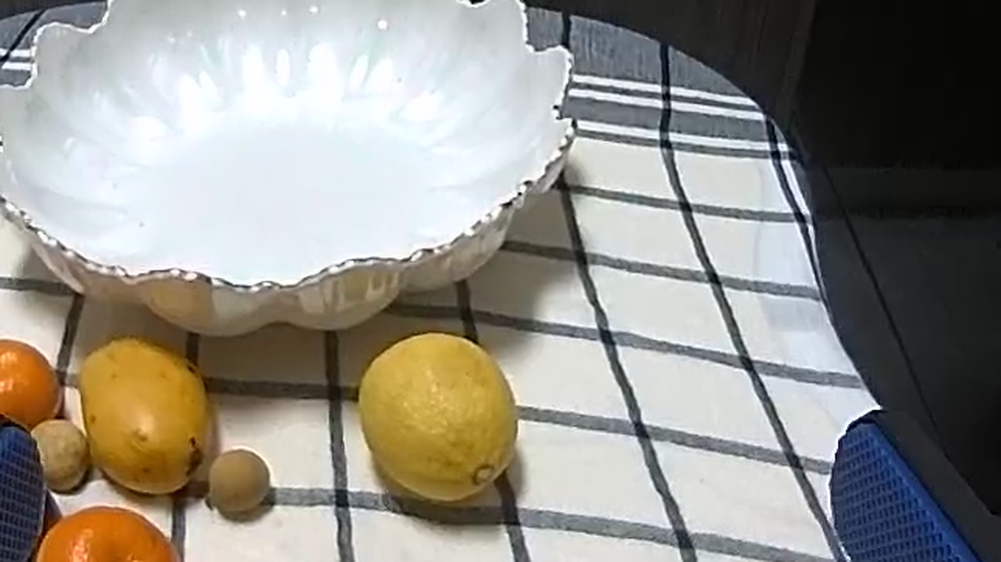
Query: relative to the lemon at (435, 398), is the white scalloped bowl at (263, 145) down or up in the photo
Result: Up.
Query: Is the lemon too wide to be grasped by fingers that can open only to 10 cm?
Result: No.
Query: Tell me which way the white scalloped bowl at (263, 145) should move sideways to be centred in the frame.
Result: Right.
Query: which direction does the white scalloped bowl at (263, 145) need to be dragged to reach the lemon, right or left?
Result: Right.
